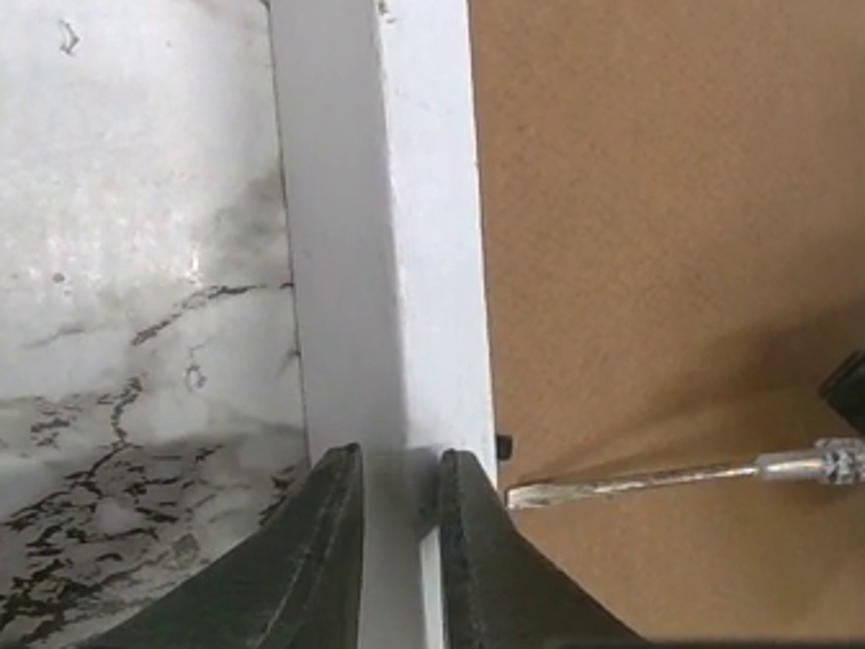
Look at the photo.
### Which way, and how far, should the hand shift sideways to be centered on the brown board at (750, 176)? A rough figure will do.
right by 7cm

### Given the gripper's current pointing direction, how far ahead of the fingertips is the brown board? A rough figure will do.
8cm

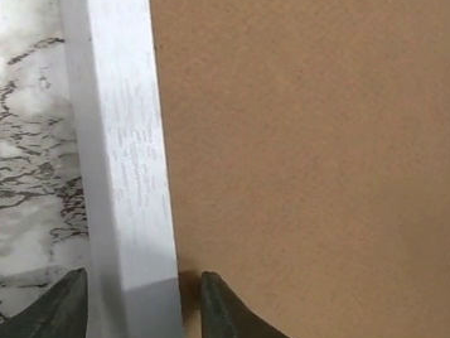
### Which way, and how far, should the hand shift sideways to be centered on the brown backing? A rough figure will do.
right by 8cm

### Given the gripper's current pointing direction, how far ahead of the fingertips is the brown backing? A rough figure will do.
7cm

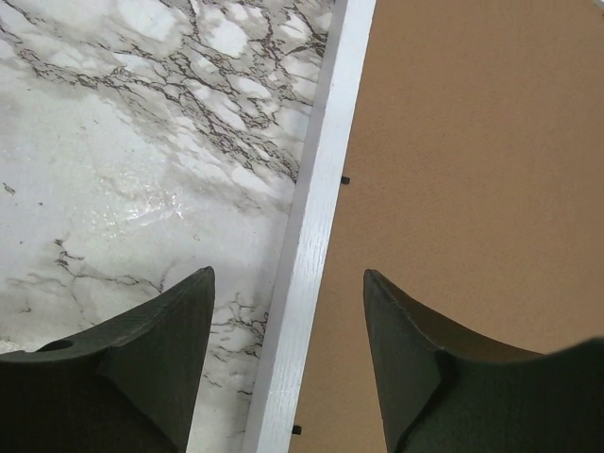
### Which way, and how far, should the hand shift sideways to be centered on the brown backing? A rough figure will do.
right by 12cm

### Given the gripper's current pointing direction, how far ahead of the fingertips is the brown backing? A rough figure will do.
10cm

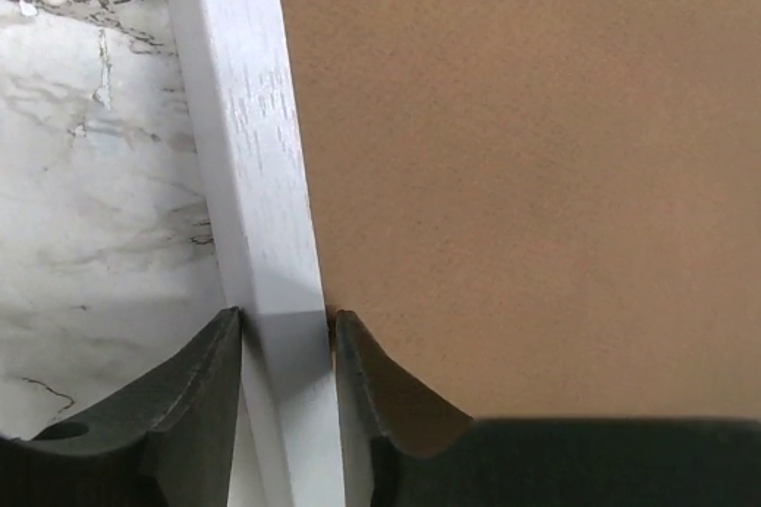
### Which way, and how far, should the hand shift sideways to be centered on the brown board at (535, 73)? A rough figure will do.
right by 7cm

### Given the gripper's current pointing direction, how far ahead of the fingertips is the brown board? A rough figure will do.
7cm

